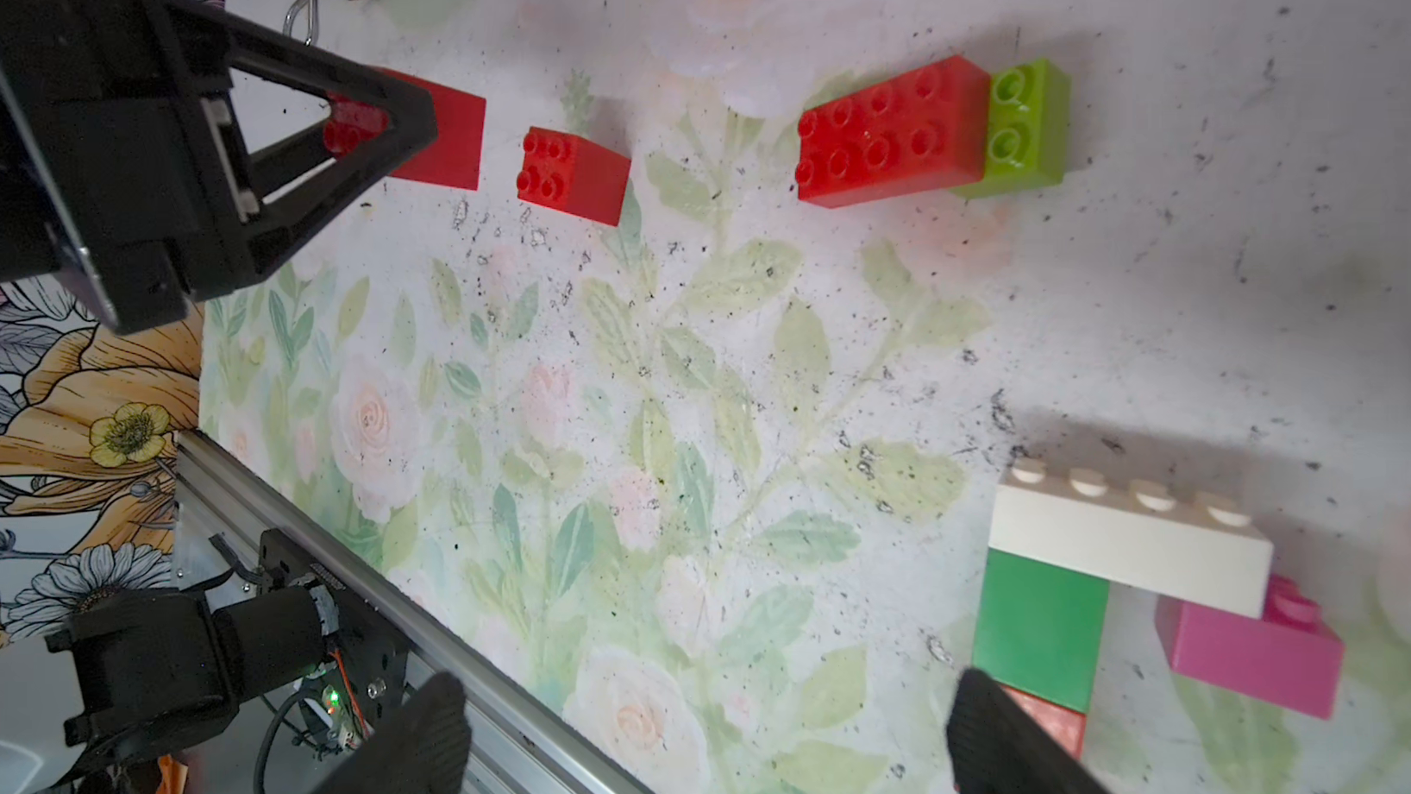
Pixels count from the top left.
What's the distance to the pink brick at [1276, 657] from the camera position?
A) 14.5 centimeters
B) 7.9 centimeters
A) 14.5 centimeters
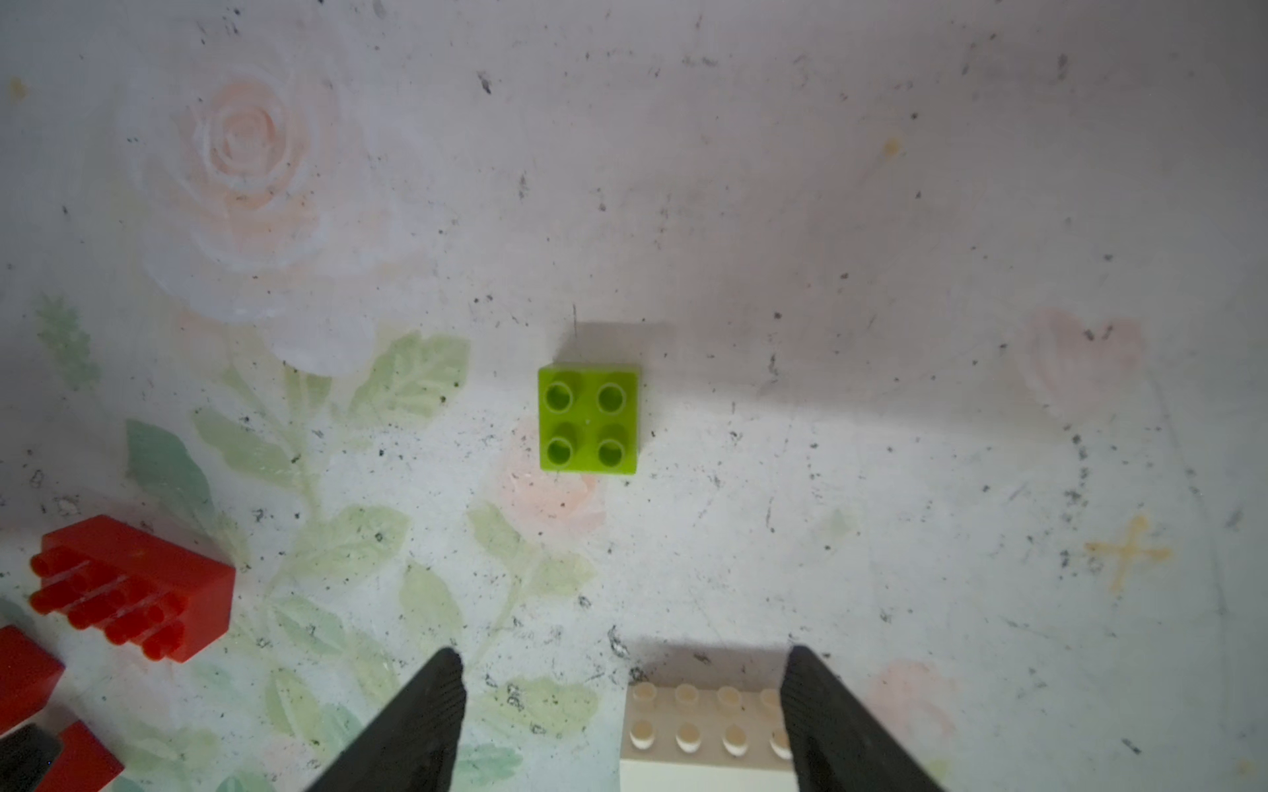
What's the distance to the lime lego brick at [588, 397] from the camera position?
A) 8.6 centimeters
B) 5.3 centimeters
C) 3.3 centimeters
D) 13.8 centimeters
D) 13.8 centimeters
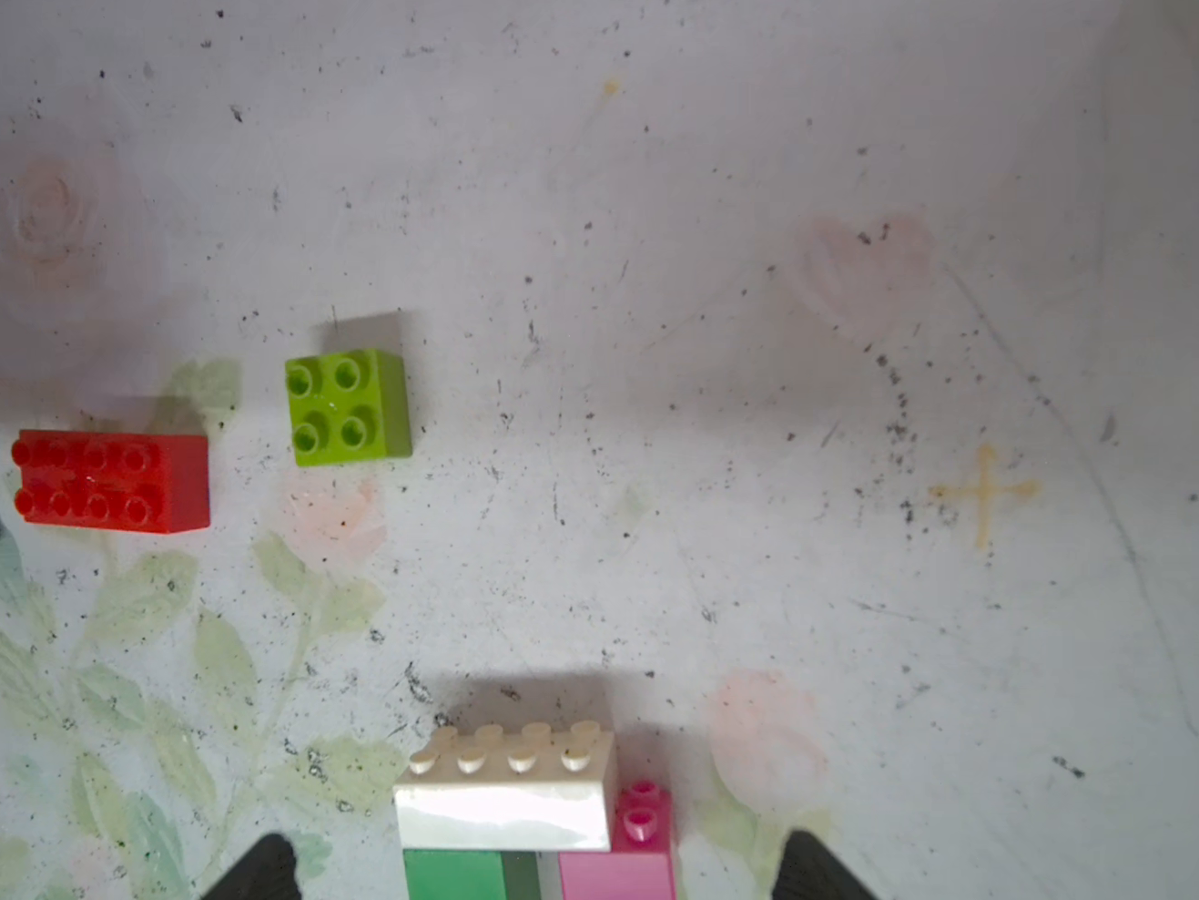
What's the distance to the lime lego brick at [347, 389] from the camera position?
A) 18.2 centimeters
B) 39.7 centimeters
A) 18.2 centimeters
